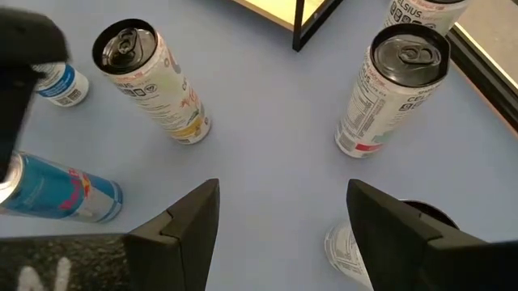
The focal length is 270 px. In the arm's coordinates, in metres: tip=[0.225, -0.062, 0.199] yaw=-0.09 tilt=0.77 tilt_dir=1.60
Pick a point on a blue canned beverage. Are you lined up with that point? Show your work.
Blue canned beverage: pixel (49, 190)
Going straight down, the gripper lands at: (290, 233)
Error right in the image ≈ -0.198 m
Error up in the image ≈ 0.025 m
Image right, in the arm's axes = (cos(yaw), sin(yaw)) = (cos(-0.09), sin(-0.09)) = (0.996, -0.090)
Image up, in the arm's axes = (-sin(yaw), cos(yaw)) = (0.090, 0.996)
Move = error right × image right + error up × image up = -0.198 × (0.996, -0.090) + 0.025 × (0.090, 0.996) = (-0.195, 0.043) m
Goal = tip + move = (0.225, -0.062) + (-0.195, 0.043) = (0.030, -0.019) m
Length of the move = √((-0.195)² + 0.043²) = 0.200 m
Lined up (within 0.02 m)? 0.200 ≥ 0.02, so no
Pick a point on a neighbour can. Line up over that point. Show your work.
Neighbour can: pixel (434, 13)
Going straight down, the gripper lands at: (290, 233)
Error right in the image ≈ 0.116 m
Error up in the image ≈ 0.148 m
Image right, in the arm's axes = (cos(yaw), sin(yaw)) = (cos(-0.09), sin(-0.09)) = (0.996, -0.090)
Image up, in the arm's axes = (-sin(yaw), cos(yaw)) = (0.090, 0.996)
Move = error right × image right + error up × image up = 0.116 × (0.996, -0.090) + 0.148 × (0.090, 0.996) = (0.129, 0.137) m
Goal = tip + move = (0.225, -0.062) + (0.129, 0.137) = (0.354, 0.075) m
Length of the move = √(0.129² + 0.137²) = 0.188 m
Lined up already (within 0.02 m)? 0.188 ≥ 0.02, so no
